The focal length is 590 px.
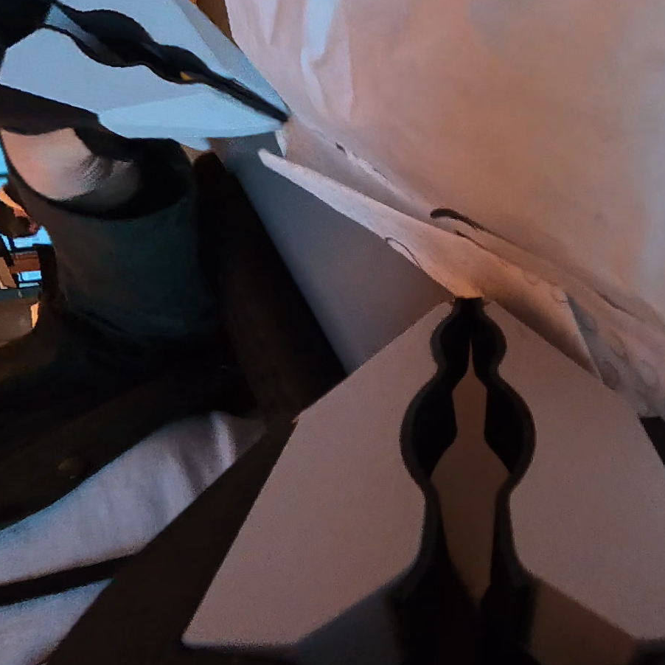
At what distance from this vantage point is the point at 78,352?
18.04 inches

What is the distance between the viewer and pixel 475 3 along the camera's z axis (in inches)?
3.46

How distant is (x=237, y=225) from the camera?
373mm

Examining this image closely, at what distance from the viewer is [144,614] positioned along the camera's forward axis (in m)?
0.07

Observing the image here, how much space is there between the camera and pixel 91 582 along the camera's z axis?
35.7cm

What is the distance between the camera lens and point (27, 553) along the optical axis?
1.221ft

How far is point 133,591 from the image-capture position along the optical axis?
0.249ft

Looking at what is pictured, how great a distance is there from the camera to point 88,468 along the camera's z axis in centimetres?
39.7

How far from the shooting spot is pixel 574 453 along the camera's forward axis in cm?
8.2
